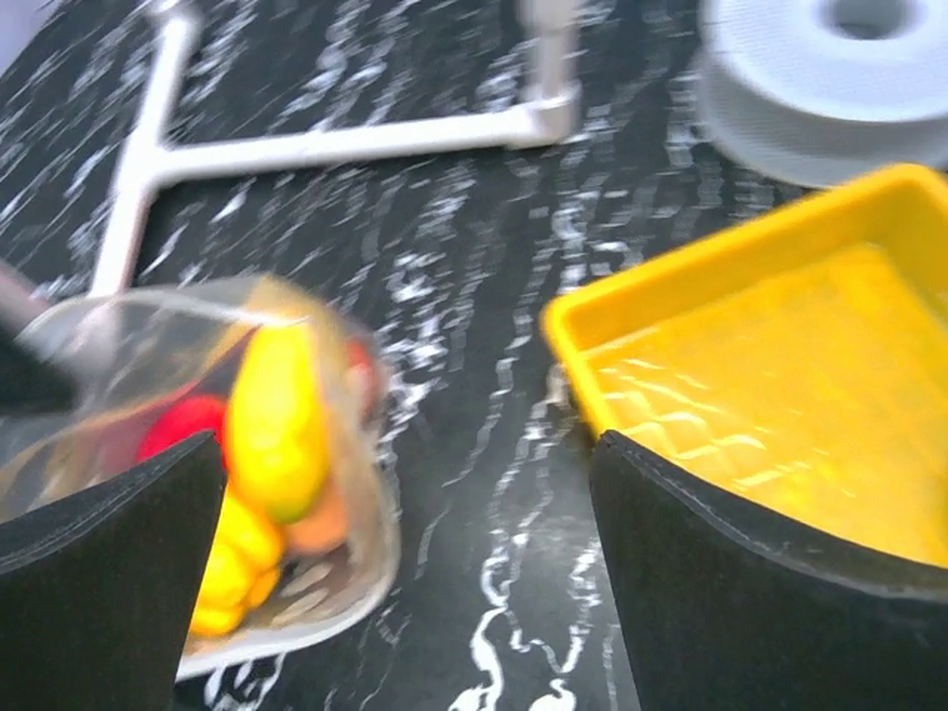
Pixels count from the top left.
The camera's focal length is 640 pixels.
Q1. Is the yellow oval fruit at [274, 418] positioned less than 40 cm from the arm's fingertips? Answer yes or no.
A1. Yes.

